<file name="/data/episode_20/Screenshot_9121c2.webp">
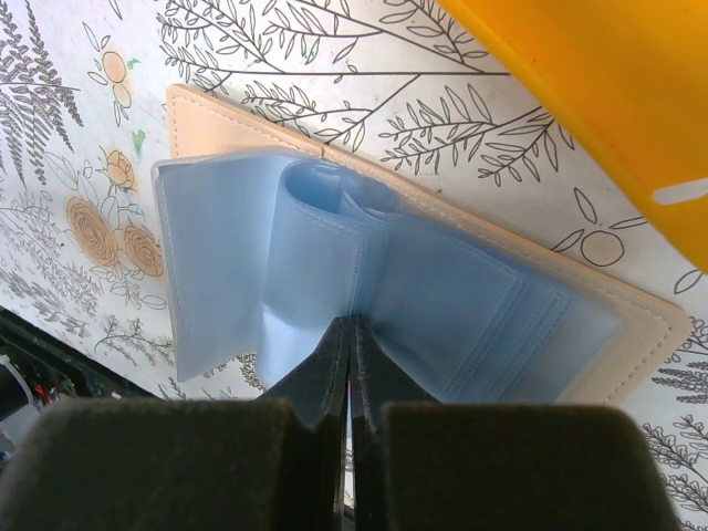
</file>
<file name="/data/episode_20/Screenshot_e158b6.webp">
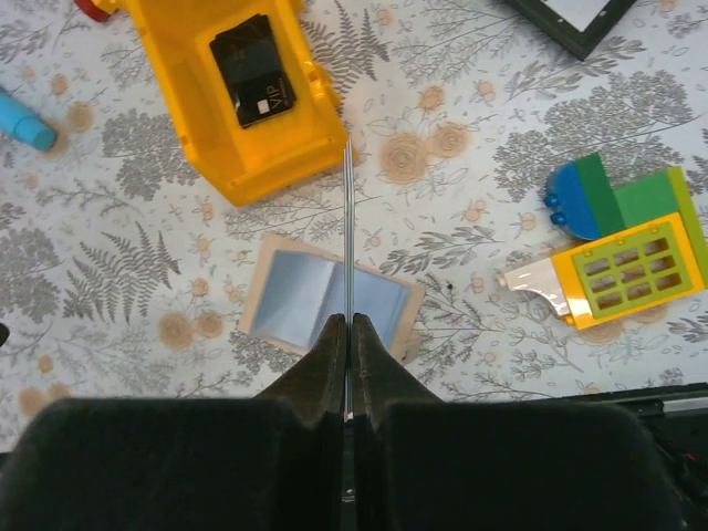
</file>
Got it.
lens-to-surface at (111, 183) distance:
17.4 in
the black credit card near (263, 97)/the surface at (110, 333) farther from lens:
The surface at (110, 333)
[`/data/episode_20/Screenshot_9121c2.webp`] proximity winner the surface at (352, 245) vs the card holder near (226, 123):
The surface at (352, 245)
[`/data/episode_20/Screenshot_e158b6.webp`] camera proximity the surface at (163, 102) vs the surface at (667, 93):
The surface at (667, 93)
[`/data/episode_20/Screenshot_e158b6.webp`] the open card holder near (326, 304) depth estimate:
16.1 in
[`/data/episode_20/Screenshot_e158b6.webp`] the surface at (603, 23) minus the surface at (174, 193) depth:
-4.3 in
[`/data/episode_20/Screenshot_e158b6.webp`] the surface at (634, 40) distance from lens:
13.3 in
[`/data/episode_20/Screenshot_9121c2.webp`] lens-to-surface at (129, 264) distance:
8.6 in
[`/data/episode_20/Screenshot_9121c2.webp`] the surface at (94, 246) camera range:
9.0 in
